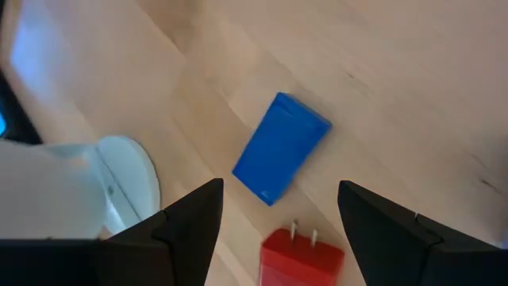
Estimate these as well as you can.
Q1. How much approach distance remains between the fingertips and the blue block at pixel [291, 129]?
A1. 44 mm in the pointing direction.

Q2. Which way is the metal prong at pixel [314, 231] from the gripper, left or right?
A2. Easy: right.

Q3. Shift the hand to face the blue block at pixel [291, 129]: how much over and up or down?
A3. 10 mm right and 14 mm up, roughly.

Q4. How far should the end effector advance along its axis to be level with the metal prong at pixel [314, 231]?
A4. 34 mm in the pointing direction.

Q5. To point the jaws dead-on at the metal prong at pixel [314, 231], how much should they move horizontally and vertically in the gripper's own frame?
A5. Move the gripper 26 mm right and 49 mm down.

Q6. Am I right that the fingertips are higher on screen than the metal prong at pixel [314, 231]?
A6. Yes.

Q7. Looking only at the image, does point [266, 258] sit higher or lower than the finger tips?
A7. Point [266, 258] is lower in the image.

